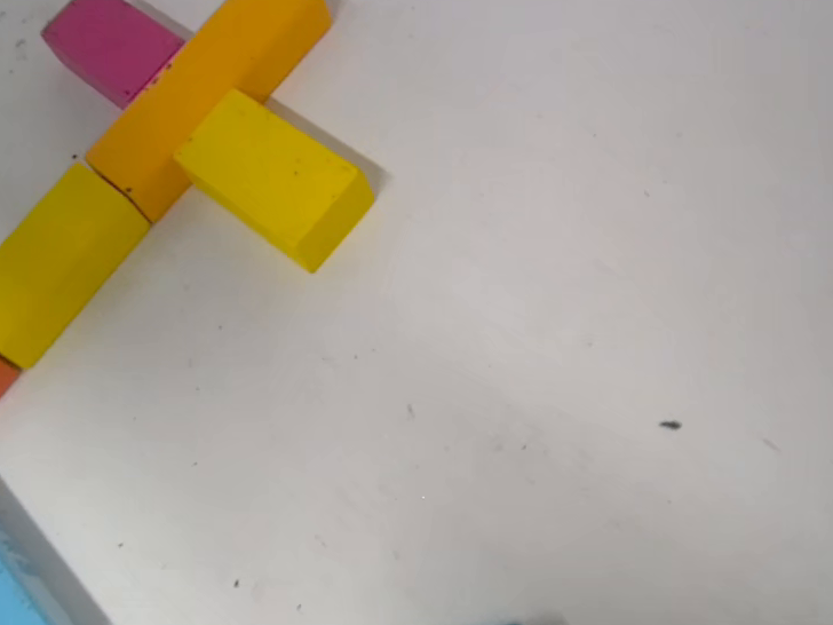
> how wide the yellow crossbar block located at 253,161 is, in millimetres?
32 mm
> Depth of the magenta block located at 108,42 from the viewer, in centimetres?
The magenta block located at 108,42 sits about 27.7 cm away.
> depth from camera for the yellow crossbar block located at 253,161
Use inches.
Somewhere near 9.3 in.
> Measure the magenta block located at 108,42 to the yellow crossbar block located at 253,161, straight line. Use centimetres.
Straight line: 8.8 cm.
